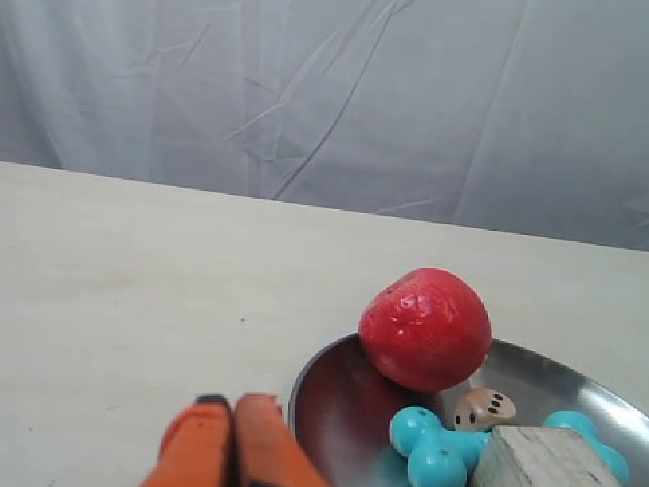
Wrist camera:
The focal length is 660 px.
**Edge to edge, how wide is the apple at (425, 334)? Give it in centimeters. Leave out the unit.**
7.9

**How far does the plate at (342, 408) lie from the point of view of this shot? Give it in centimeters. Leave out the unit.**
42.2

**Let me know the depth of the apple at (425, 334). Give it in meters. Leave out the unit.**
0.412

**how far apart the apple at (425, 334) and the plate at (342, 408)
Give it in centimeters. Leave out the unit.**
7.0

